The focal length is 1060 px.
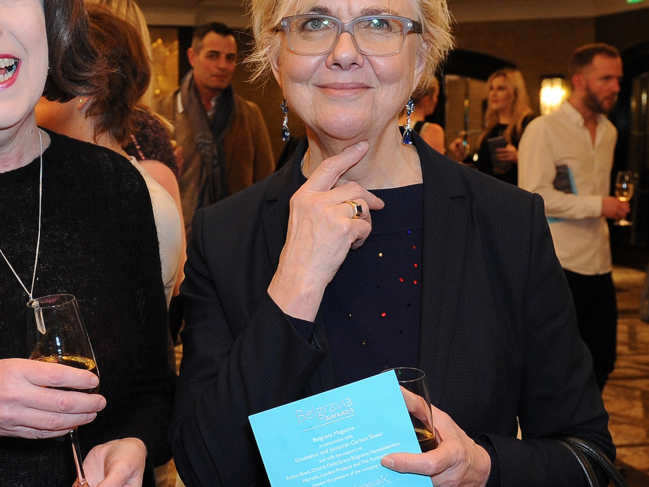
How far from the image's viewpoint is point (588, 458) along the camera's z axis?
1.41 meters

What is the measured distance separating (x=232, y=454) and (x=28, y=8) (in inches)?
23.5

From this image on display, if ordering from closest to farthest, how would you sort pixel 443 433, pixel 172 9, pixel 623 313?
pixel 443 433
pixel 623 313
pixel 172 9

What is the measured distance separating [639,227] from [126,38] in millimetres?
12167

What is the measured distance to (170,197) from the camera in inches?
90.7

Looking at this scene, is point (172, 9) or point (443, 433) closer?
point (443, 433)

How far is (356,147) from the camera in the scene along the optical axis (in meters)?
1.38

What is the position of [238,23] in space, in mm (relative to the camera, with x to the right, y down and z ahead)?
(-1238, -3098, 15200)

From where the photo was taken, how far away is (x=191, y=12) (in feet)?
50.4

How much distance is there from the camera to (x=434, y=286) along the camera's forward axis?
1.41 m

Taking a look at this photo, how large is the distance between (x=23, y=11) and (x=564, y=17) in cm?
1418

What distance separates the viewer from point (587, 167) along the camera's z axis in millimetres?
5215

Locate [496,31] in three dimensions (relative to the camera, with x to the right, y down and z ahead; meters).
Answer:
(2.29, -2.85, 14.87)

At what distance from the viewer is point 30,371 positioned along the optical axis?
107 centimetres

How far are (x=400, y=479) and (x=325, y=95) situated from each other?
51cm

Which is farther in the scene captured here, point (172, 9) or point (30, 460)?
point (172, 9)

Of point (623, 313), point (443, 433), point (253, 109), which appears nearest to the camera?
point (443, 433)

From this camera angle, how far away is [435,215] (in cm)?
145

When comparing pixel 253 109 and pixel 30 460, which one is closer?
pixel 30 460

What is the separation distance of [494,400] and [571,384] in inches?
4.8

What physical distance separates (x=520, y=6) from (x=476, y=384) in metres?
13.9

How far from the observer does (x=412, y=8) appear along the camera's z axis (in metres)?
1.45

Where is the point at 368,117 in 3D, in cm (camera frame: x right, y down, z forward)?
(5, -16, 142)
